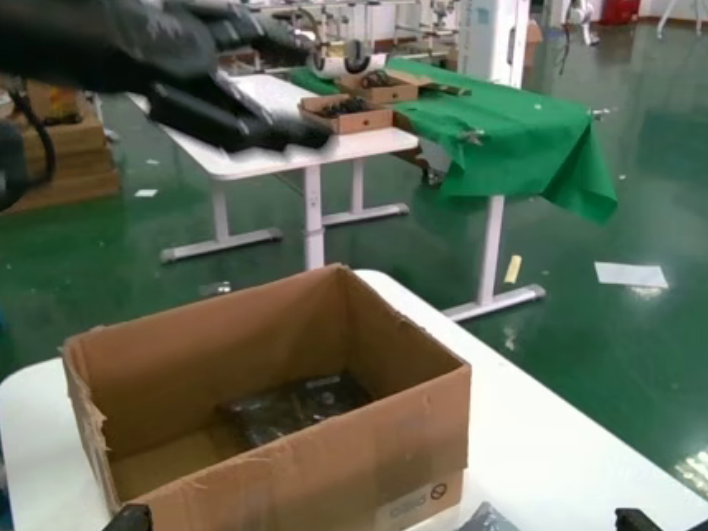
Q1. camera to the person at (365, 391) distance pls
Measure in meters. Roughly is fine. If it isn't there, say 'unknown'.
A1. unknown

Q2. Give me the depth of the green cloth at (522, 144). Measure in meters. Roughly is fine. If it isn't there, say 'unknown'.
A2. Approximately 1.9 m

Q3. Would you say the box at (307, 482) lies more than 0.7 m from where the camera is? If it isn't there, say 'unknown'.
A3. Nope

